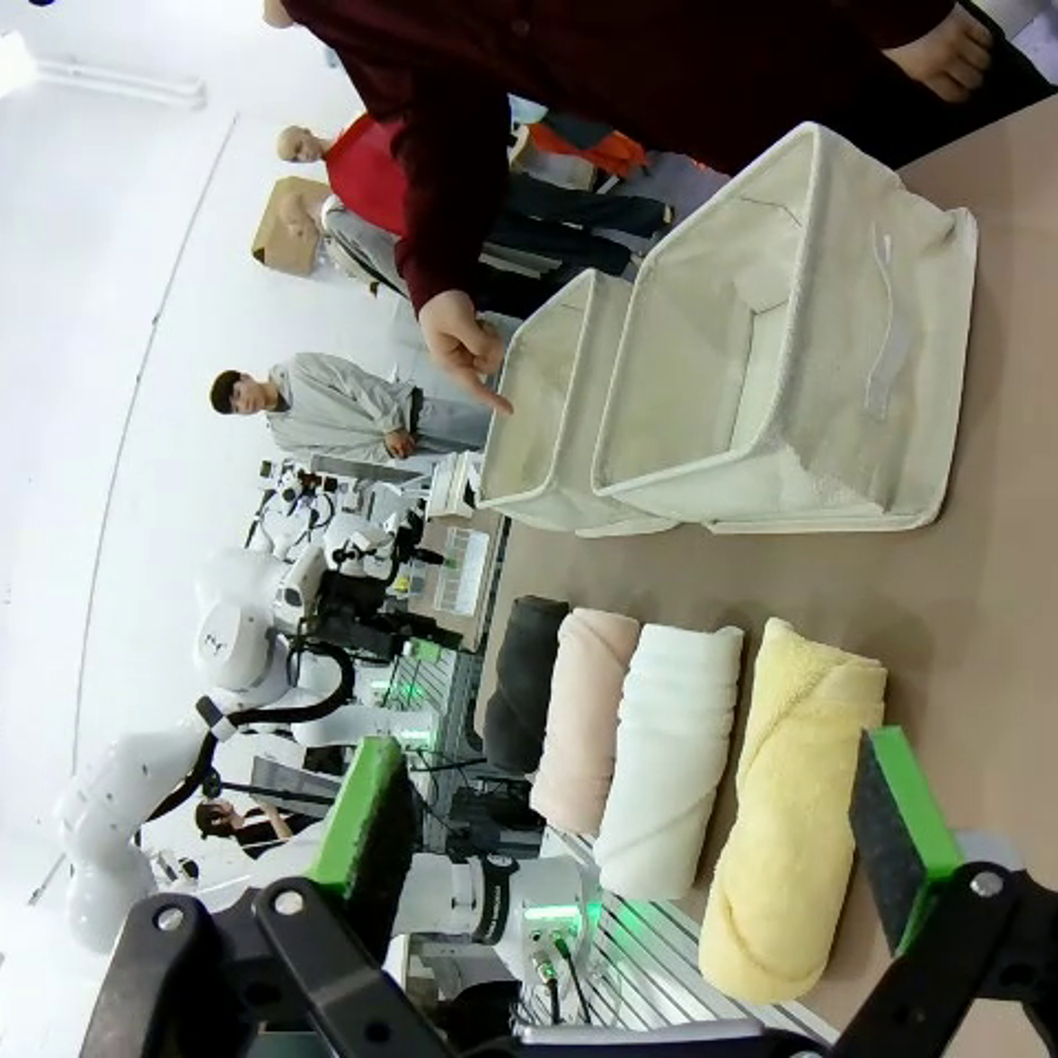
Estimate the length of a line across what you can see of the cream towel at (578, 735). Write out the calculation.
Physical size: about 21.5 cm
Edges: (561, 830), (602, 611)
Apparent size = sqrt((602 - 561)^2 + (830 - 611)^2) = 223 px
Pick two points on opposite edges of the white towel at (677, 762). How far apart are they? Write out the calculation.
Physical size: about 7.8 cm
Edges: (619, 752), (723, 770)
Apparent size = sqrt((723 - 619)^2 + (770 - 752)^2) = 106 px
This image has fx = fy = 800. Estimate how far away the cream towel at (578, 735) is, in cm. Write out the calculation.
Distance = focal length * physical size / apparent size = 800 * 21.5 / 223 = 77.1 cm
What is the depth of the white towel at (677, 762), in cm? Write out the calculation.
Distance = focal length * physical size / apparent size = 800 * 7.8 / 106 = 58.9 cm
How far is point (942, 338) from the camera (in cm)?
46.2
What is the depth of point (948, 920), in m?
0.087
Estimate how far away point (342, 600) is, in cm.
89.3
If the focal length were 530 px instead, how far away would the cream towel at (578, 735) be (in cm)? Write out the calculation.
Distance = focal length * physical size / apparent size = 530 * 21.5 / 223 = 51.1 cm
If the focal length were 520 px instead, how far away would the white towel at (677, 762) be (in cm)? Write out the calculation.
Distance = focal length * physical size / apparent size = 520 * 7.8 / 106 = 38.3 cm
